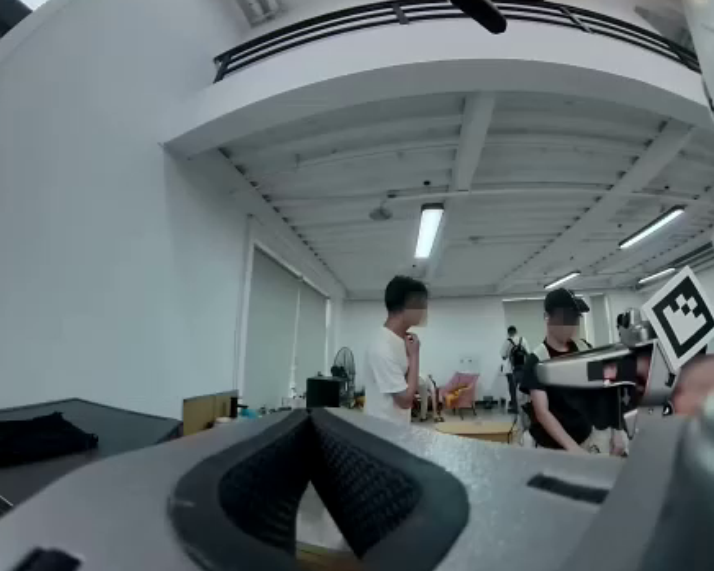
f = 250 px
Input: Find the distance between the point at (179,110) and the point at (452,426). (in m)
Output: Around 4.283 m
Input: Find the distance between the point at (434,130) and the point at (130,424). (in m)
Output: Around 2.376 m
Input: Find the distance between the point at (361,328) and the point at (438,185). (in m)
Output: Around 4.239 m
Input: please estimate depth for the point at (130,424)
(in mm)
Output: Around 478 mm
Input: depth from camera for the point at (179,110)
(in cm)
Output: Around 126.9 cm
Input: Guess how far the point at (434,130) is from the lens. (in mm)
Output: Around 1707 mm
